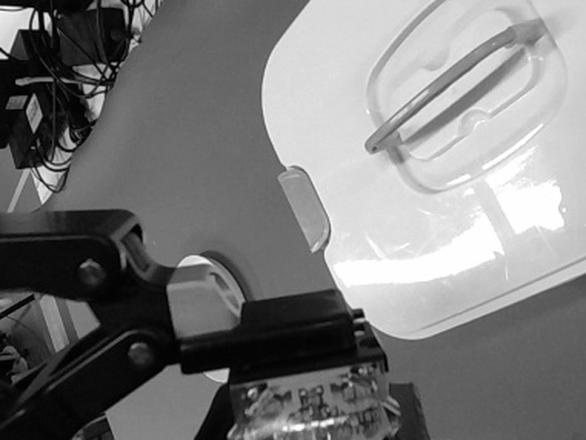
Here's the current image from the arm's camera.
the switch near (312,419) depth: 0.125 m.
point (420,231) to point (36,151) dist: 1.088 m.
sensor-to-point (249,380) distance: 0.130 m.
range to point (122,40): 0.951 m.
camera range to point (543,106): 0.291 m.
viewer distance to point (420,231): 0.367 m.
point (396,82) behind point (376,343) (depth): 0.225 m.
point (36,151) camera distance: 1.263 m.
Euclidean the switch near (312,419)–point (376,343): 0.024 m.
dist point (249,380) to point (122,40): 0.916 m.
